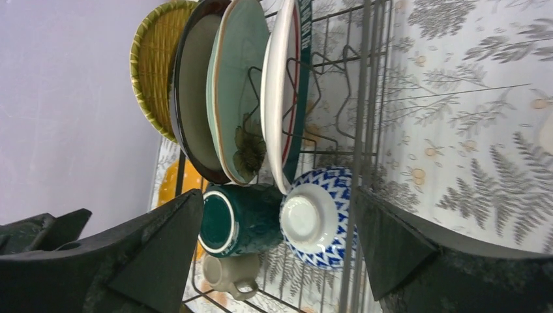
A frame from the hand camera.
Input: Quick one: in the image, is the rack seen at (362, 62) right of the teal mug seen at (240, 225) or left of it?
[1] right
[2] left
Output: 1
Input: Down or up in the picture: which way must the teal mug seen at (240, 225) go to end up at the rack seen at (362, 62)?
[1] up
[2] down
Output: 1
